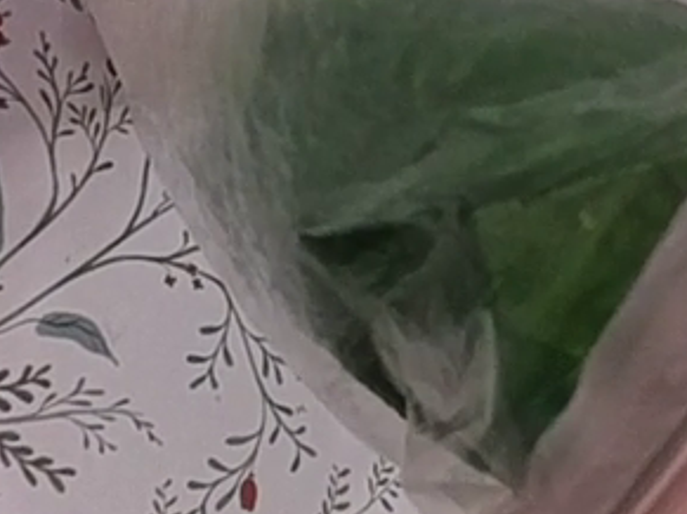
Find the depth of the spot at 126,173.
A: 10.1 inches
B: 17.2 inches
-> A
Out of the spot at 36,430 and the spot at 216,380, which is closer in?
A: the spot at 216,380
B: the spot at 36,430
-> B
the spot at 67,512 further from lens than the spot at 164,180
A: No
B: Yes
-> A
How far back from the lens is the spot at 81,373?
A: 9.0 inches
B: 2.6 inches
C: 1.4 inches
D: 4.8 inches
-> A
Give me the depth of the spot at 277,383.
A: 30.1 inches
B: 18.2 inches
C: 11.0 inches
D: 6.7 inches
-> C
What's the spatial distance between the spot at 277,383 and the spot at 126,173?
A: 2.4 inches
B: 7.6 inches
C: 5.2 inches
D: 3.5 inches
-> D
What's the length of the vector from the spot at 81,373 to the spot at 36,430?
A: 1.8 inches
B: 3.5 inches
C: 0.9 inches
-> C
